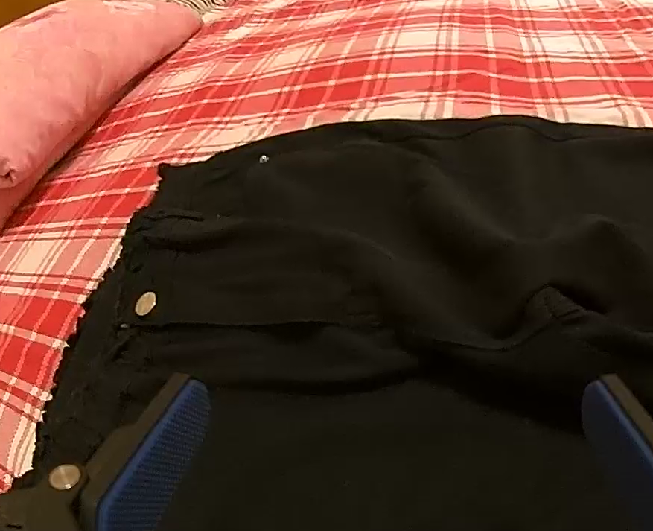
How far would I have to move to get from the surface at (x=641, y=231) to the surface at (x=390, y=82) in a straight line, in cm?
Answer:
28.9
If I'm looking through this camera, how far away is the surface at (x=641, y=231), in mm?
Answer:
214
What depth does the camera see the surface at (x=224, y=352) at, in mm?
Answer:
232
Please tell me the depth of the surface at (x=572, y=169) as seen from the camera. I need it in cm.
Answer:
26.9
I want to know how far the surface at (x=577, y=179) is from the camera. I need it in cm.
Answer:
26.3
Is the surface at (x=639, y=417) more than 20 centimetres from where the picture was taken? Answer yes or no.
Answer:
no
